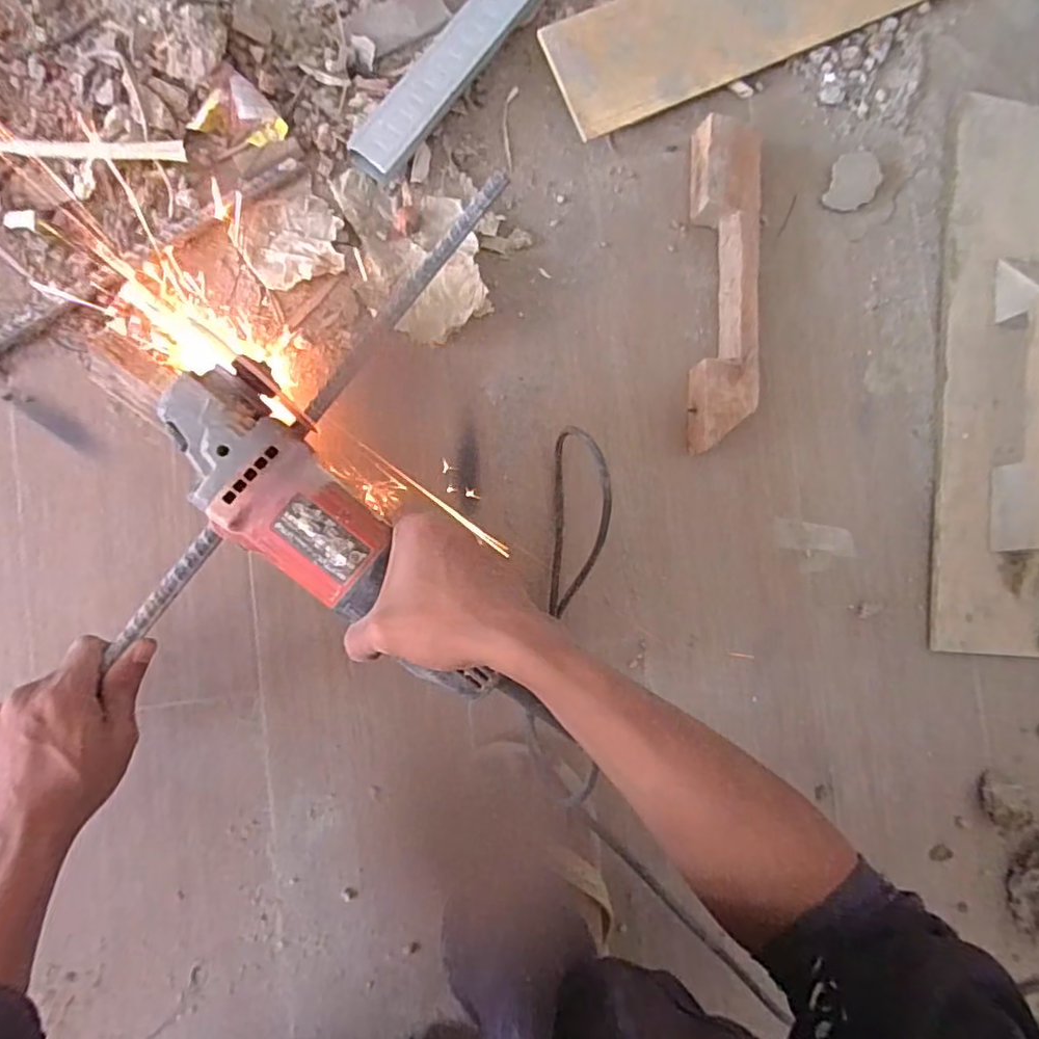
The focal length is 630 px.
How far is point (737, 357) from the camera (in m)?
0.50
